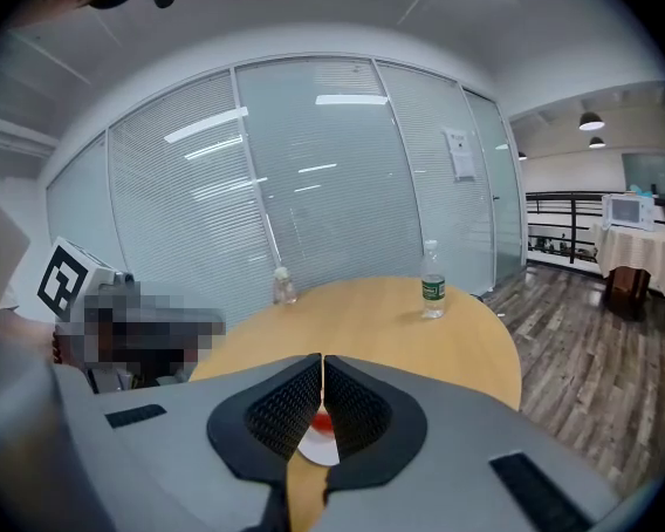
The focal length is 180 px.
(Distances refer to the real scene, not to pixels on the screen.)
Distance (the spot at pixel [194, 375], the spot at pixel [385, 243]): 123.0 cm
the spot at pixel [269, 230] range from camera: 99.4 cm
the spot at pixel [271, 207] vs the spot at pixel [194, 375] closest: the spot at pixel [194, 375]
